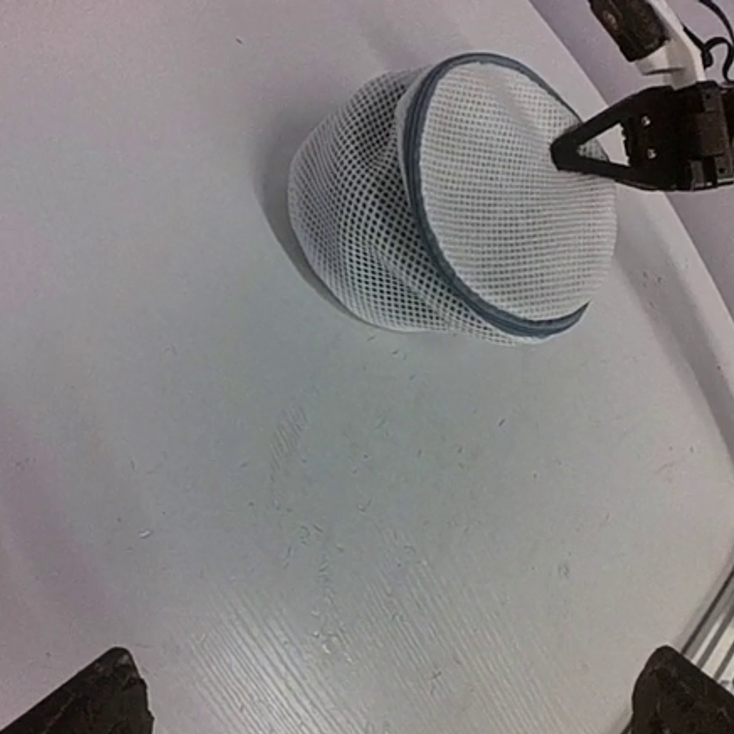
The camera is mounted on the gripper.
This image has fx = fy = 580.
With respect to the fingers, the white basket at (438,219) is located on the right.
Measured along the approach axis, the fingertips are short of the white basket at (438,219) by 23.2 cm.
